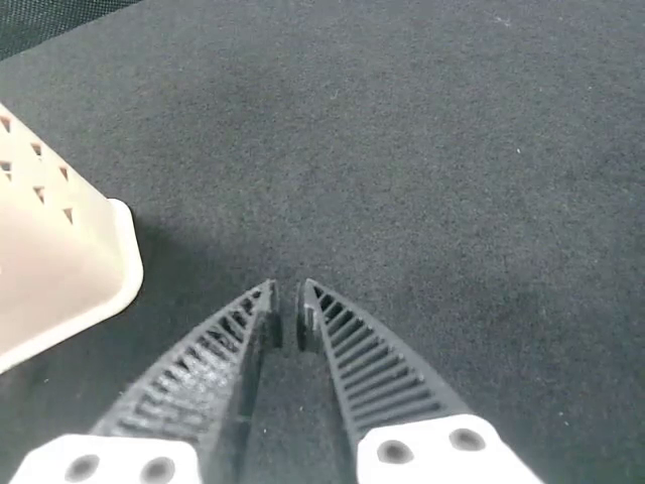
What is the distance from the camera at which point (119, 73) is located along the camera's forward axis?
11.73 inches

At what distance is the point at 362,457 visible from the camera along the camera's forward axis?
7.5cm

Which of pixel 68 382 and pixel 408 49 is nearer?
pixel 68 382

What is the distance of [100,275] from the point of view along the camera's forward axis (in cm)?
19.8

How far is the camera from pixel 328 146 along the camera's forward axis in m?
0.224

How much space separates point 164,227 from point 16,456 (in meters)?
0.114

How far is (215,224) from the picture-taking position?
220 mm

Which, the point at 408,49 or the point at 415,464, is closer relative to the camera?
the point at 415,464

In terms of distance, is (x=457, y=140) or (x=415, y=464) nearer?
(x=415, y=464)

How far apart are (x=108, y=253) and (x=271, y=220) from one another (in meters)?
0.073

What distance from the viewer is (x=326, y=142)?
226 mm

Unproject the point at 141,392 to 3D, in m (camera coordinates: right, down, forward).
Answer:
(-0.034, 0.031, 0.090)

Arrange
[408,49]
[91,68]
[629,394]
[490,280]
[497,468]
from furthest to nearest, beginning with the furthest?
[91,68]
[408,49]
[490,280]
[629,394]
[497,468]

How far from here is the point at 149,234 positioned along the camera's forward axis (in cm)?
22.8

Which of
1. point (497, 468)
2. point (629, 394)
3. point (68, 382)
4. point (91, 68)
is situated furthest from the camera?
point (91, 68)

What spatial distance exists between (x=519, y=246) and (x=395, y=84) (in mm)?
105

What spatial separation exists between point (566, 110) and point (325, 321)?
153 mm

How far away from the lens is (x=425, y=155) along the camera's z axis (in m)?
0.207

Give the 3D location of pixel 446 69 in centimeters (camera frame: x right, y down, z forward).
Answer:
(6.4, -8.2, 22.8)

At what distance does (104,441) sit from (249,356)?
36 millimetres

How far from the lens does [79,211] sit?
0.640 ft

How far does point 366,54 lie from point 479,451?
0.216m

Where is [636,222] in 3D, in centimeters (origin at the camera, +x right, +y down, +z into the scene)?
(11.8, -0.5, 16.9)
